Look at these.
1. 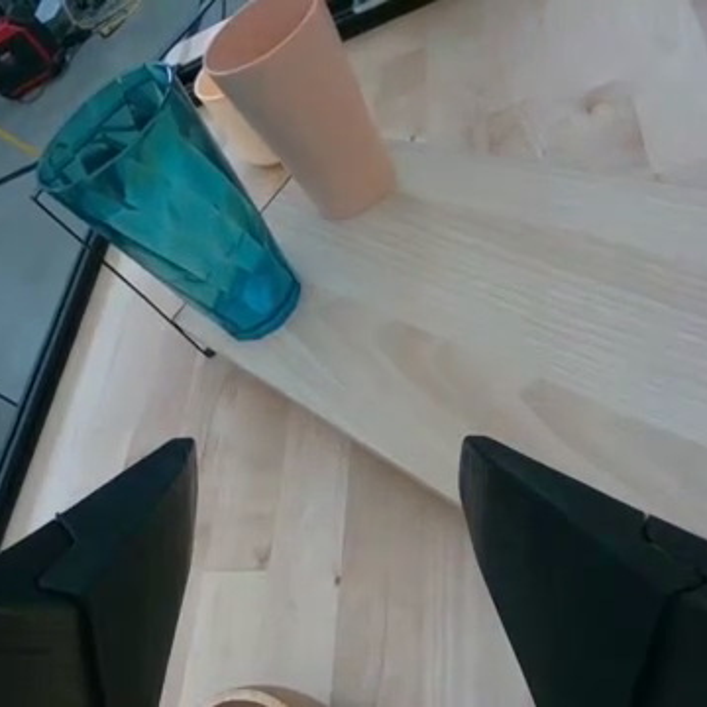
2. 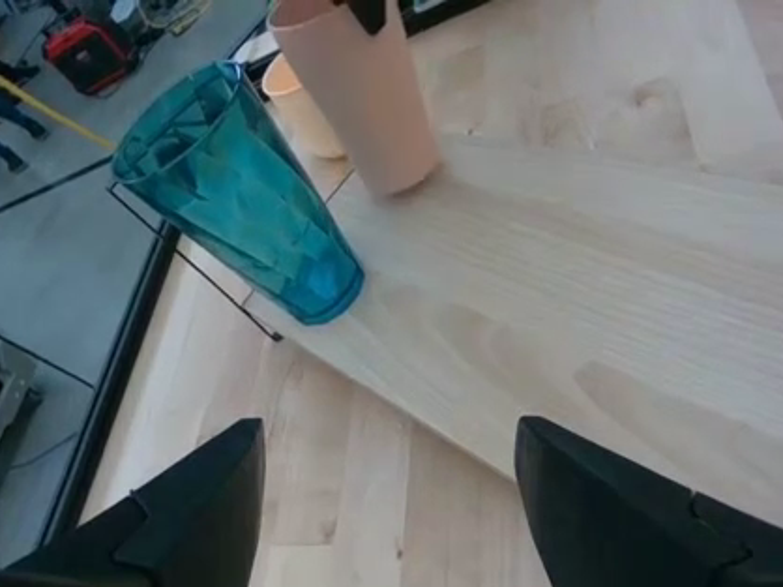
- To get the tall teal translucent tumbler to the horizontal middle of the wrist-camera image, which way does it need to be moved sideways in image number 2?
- right
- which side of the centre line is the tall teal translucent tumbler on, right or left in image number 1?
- left
